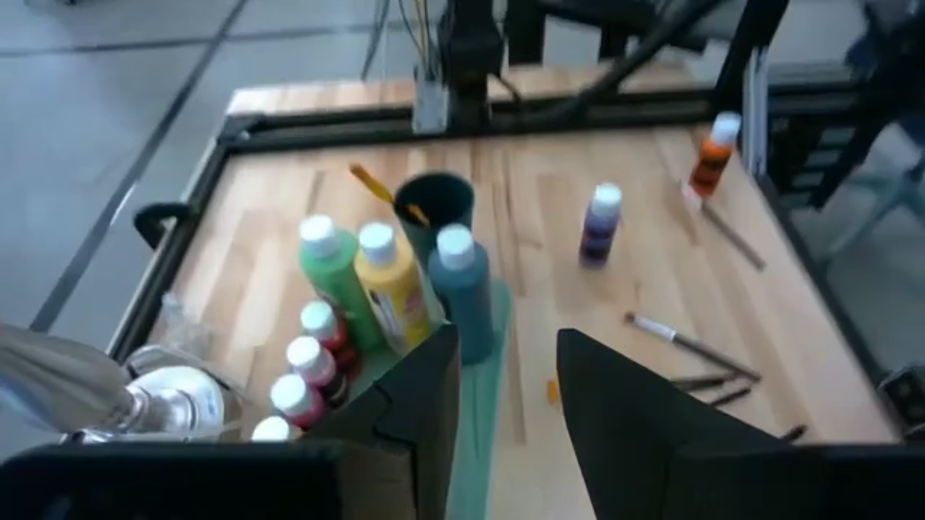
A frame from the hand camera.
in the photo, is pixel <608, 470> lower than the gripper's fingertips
yes
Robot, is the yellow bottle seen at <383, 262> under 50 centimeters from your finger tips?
yes
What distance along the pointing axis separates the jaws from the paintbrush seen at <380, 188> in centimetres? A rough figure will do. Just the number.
40
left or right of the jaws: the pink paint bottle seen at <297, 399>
left
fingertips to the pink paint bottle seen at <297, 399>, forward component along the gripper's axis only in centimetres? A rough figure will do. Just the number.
20
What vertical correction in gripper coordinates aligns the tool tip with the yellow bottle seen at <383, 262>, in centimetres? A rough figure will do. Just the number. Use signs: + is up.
-7
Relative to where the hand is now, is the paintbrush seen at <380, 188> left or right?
left
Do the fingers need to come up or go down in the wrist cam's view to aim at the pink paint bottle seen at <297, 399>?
down
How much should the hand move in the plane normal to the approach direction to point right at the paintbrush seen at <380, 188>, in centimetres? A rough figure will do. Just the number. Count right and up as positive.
[-10, -4]
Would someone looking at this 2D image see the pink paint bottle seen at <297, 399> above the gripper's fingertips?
no
